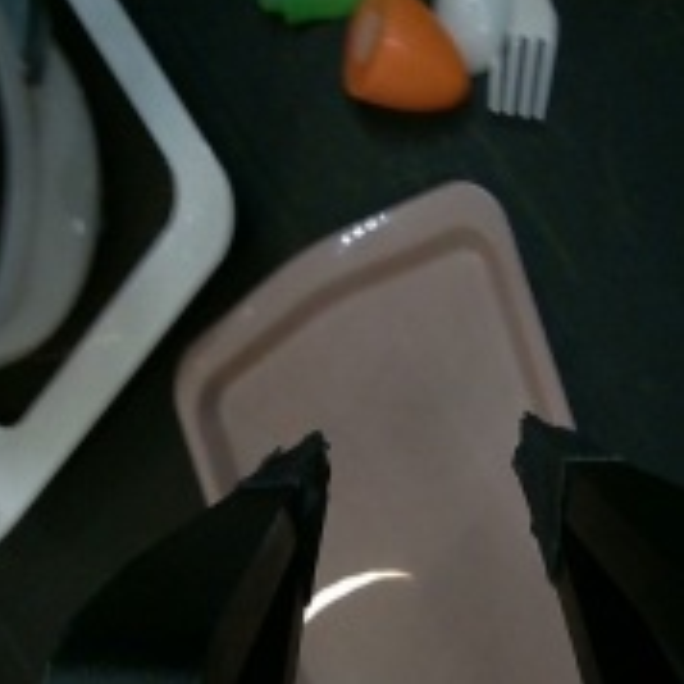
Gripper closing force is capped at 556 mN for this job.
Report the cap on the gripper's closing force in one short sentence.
The closing force is capped at 556 mN.

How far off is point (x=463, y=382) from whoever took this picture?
9.5 in.

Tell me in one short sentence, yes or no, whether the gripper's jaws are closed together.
No, the jaws are spread apart.

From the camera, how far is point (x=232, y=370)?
Somewhere near 10.3 in.

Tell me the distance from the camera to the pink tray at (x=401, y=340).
Approximately 9.7 in.

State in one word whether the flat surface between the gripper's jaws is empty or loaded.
Empty

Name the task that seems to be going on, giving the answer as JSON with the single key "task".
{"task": "positioning the gripper over a tray, possibly to pick it up or place something on it"}

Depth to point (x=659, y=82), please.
8.8 in or so.

